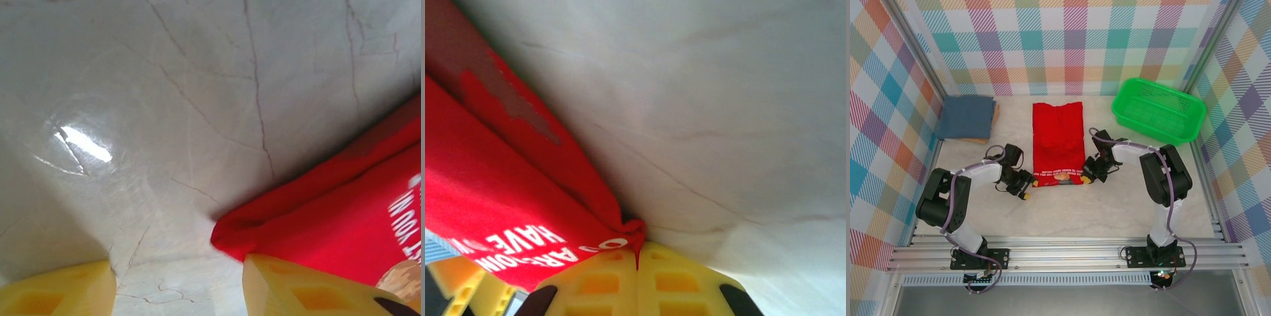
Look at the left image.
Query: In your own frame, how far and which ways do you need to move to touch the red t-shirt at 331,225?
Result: 4.2 centimetres right, 2.0 centimetres up, 0.4 centimetres back
